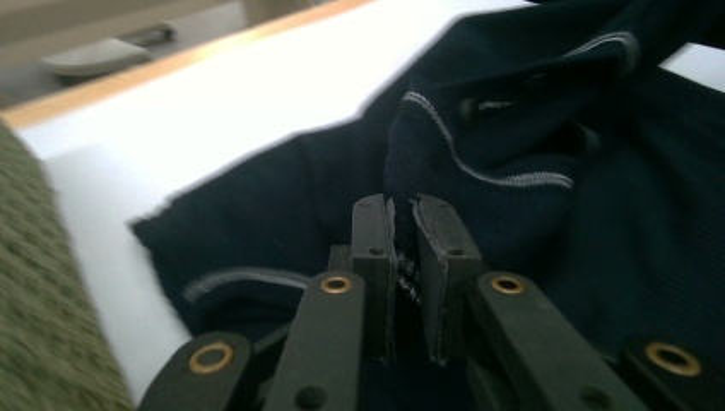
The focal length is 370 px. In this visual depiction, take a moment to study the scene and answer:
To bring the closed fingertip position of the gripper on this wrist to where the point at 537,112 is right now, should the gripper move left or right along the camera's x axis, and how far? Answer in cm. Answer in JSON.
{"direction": "right", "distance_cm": 8.1}

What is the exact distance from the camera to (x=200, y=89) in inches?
15.24

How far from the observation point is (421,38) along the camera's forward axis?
0.456 m

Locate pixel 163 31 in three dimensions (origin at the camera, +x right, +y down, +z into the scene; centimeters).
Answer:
(-105.5, -91.7, 194.2)

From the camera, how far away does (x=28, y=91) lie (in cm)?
157.4

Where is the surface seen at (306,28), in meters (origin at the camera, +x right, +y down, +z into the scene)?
(-0.074, -0.234, 0.488)

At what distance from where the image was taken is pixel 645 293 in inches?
7.50

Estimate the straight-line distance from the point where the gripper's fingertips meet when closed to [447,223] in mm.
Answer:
23

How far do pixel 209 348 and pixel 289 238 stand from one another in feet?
0.489

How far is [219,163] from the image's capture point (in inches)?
11.95

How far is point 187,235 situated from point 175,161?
0.125 m

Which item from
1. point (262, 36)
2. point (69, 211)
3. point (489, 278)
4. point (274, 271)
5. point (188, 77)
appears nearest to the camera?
point (489, 278)

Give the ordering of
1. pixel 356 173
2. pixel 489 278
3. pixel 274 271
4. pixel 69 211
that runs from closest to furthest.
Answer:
pixel 489 278 < pixel 274 271 < pixel 356 173 < pixel 69 211

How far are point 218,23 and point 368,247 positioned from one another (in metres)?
2.335

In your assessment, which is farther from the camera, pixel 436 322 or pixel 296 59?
pixel 296 59

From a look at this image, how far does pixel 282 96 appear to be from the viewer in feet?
1.220

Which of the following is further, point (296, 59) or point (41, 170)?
point (296, 59)

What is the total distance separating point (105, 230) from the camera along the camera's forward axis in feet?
0.843

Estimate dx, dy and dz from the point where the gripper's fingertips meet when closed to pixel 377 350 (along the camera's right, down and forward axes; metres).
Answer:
(-0.007, 0.024, -0.033)

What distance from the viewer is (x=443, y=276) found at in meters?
0.079

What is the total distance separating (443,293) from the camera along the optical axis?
7.9cm

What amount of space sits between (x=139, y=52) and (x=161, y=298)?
72.01 inches

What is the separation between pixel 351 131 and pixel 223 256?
4.29 inches

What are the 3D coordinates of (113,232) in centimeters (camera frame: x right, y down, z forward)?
(-17.3, 1.8, 25.6)

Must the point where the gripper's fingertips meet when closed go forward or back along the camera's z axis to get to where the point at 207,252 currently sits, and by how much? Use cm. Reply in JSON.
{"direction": "forward", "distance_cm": 8.9}

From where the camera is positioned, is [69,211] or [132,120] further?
[132,120]
